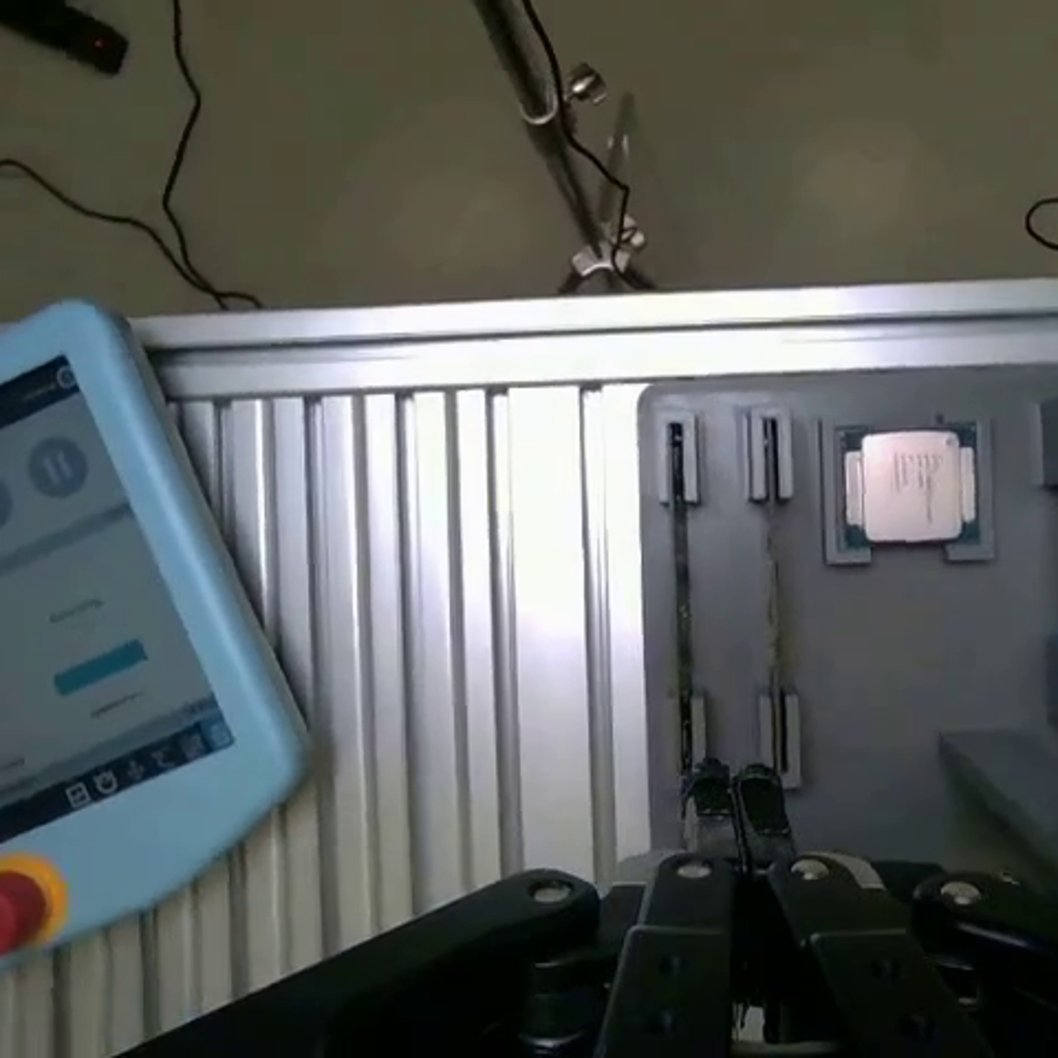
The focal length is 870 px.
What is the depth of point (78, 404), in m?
0.32
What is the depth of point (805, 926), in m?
0.09
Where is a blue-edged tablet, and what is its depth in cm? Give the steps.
Pixel: (126, 721)
Edges: (130, 333), (130, 911)
Size in pixels = 911 − 333 = 578 px
Actual size ≈ 22.3 cm
Distance = focal length × actual size / size in pixels = 870 × 22.3 / 578 = 33.6 cm
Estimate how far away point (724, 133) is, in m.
1.18
